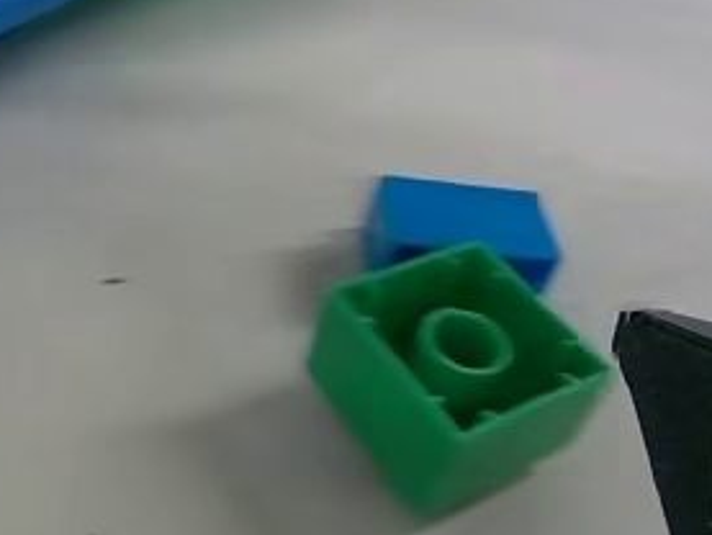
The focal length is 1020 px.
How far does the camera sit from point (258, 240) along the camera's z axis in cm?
18.9

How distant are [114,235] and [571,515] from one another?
90mm

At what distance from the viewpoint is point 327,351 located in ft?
0.508

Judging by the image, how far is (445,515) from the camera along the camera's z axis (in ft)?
0.498

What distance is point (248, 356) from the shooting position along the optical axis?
167 mm

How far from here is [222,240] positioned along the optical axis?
0.612 feet

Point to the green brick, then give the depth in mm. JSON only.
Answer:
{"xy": [458, 369], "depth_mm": 147}

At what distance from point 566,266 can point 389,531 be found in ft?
0.247

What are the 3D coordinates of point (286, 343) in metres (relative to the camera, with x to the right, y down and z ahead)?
(-0.012, 0.013, 0.171)

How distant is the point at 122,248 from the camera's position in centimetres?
17.9

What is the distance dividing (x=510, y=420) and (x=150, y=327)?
61mm

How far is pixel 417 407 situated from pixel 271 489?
2.6 centimetres

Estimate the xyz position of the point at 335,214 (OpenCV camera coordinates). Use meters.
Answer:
(-0.004, -0.010, 0.199)

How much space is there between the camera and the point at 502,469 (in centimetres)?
15.1

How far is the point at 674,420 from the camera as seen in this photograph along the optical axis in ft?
0.324

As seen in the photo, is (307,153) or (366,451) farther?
(307,153)
